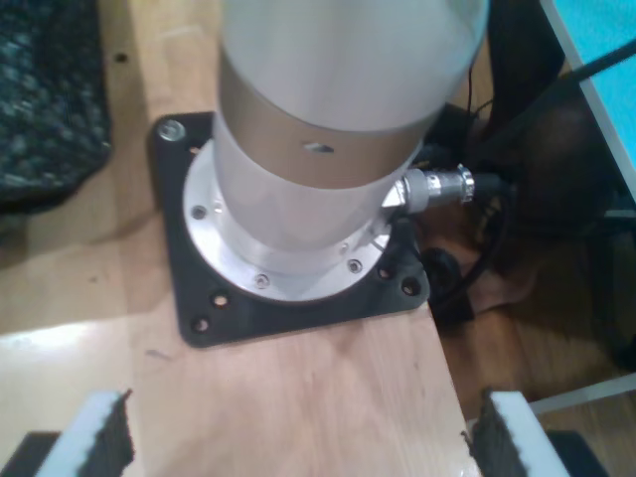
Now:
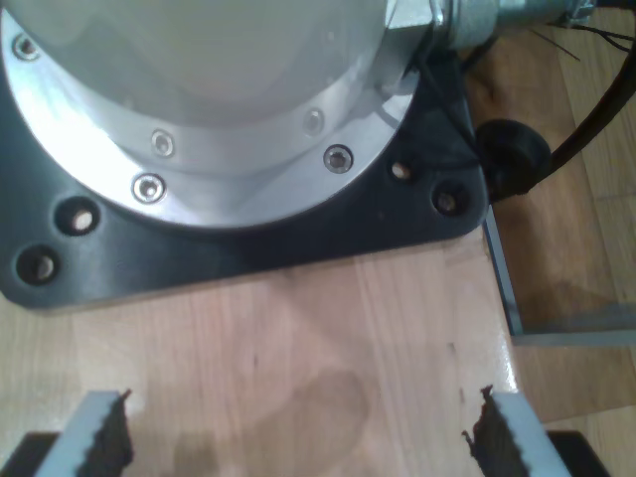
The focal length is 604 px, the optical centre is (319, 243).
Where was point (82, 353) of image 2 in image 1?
[222, 371]
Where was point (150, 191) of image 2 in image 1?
[261, 283]
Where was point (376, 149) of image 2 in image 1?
[373, 261]
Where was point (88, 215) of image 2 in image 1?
[224, 297]
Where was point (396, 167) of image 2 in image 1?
[381, 271]
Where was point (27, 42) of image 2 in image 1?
moved
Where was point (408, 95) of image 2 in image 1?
[387, 235]
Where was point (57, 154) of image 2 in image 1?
[215, 265]
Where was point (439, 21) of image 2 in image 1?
[403, 203]
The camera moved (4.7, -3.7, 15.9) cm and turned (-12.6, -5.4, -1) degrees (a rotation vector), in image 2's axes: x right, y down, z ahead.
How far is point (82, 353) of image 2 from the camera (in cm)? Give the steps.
In image 1: (222, 371)
Lens distortion: small
Without the rotation = (222, 371) rotated by (12.6, 5.4, 1) degrees = (280, 234)
Parallax in x = 280 − 82 = 198 px
Pixels from centre = 280 − 319 = -39 px
Depth = (focal length × move right − pixels from centre × move ahead) / parallax = (604 × 4.7 − (-39) × 15.9) / 198 = (2838.8 − (-620.1)) / 198 = 3458.9 / 198 = 17.5 cm
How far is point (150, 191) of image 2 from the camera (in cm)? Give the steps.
In image 1: (261, 283)
Lens distortion: small
Without the rotation = (261, 283) rotated by (12.6, 5.4, 1) degrees = (319, 149)
Parallax in x = 319 − 150 = 169 px
Pixels from centre = 319 − 319 = 0 px
Depth = (focal length × move right − pixels from centre × move ahead) / parallax = (604 × 4.7 − 0 × 15.9) / 169 = (2838.8 − 0) / 169 = 2838.8 / 169 = 16.8 cm
